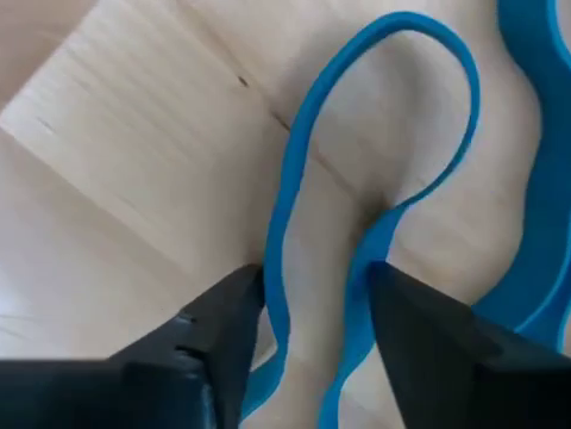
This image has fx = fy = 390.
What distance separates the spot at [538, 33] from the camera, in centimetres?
It's roughly 8.8 centimetres from the lens.
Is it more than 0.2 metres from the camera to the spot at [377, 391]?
no
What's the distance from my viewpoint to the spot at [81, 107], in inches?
The camera is 3.3 inches from the spot at [81, 107].
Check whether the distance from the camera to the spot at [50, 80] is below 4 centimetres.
no
